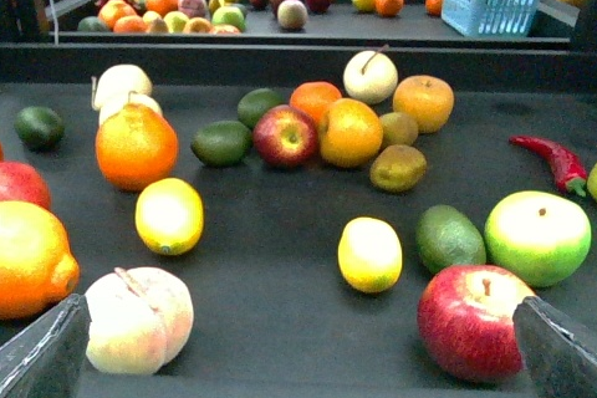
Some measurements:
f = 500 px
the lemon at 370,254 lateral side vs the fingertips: Right
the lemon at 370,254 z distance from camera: 16.7 inches
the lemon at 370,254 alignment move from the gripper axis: Right 3.4 inches and down 7.1 inches
